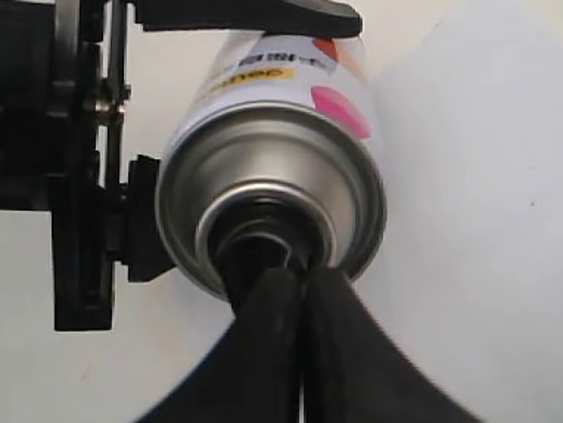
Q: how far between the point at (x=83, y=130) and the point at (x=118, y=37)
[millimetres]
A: ~34 millimetres
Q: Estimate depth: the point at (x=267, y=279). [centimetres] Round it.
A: ~11 centimetres
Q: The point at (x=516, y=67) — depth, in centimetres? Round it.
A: ~33 centimetres
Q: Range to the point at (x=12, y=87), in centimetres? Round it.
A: ~22 centimetres
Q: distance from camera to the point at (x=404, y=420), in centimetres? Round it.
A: ~7 centimetres
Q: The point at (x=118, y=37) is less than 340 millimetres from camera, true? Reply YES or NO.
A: YES
